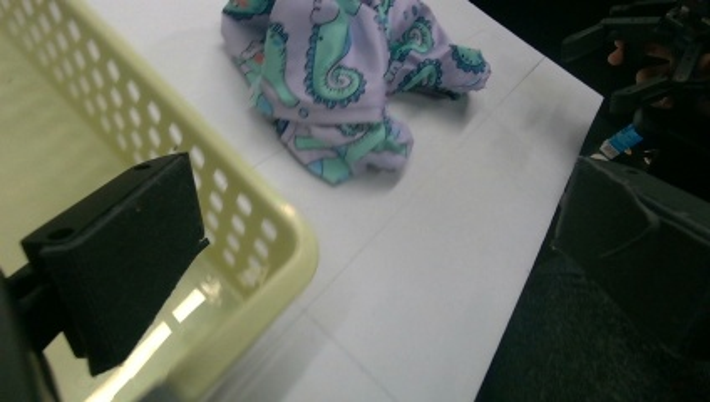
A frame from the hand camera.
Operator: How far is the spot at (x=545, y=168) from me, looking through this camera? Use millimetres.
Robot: About 382 millimetres from the camera.
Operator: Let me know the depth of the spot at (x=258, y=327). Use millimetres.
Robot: The camera is 112 millimetres from the spot at (x=258, y=327).
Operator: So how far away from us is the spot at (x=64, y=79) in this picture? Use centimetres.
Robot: Approximately 20.7 centimetres.
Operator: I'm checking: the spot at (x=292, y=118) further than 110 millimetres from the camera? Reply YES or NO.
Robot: YES
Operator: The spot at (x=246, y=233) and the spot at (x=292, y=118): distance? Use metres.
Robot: Best guess: 0.112 metres.
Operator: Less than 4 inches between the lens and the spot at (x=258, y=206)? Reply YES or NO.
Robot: NO
